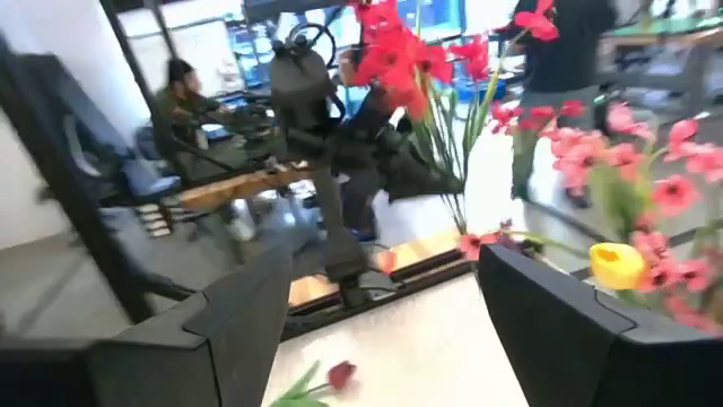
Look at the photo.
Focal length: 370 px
Q: The gripper needs to line up with the blossom at pixel column 676, row 193; what side-to-side move does that take (metres)? Answer in a sentence.
A: To be in line with the blossom at pixel column 676, row 193, the fingertips should slide 0.26 m right.
Q: What side-to-side motion aligns the claw with the yellow bud flower (metres)? Answer in a sentence.
A: The arm's lateral step to align the jaws with the yellow bud flower is 0.17 m right.
Q: I need the approach-axis distance from the fingertips to the blossom at pixel column 676, row 193. Report lengths in metres. Answer in a sentence.
A: Ignoring sideways offset, the blossom at pixel column 676, row 193 is ahead of the fingertips along the approach axis by 0.19 m.
